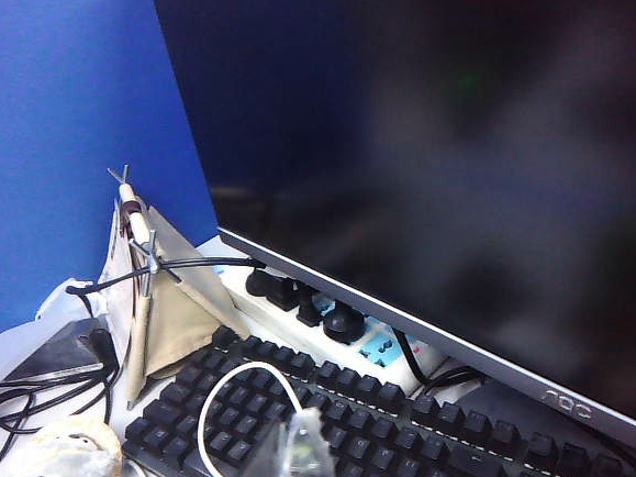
Question: Any idea how far the surface at (159,441) is from the surface at (110,358)?
[A] 28 cm
[B] 9 cm
[C] 15 cm
[D] 5 cm
Answer: C

Question: Guess how far the surface at (198,12) is from the lens.
[A] 52 cm
[B] 84 cm
[C] 32 cm
[D] 136 cm
Answer: C

Question: How much distance separates the camera from the surface at (159,441)?
[A] 64 cm
[B] 102 cm
[C] 40 cm
Answer: C

